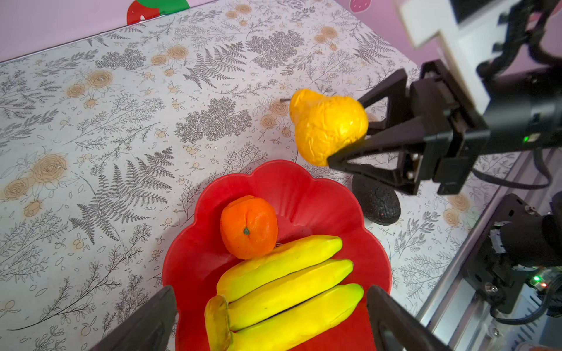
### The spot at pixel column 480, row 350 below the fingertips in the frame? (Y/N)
Y.

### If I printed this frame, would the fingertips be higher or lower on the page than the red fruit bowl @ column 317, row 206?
Lower.

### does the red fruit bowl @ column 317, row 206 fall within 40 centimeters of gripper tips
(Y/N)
Y.

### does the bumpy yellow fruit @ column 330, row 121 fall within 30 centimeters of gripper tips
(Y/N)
Y.

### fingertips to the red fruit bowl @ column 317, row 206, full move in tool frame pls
Right 6.2 centimeters, down 6.6 centimeters, forward 17.0 centimeters.

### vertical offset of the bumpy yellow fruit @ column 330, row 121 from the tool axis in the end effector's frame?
Up 5.6 centimeters.

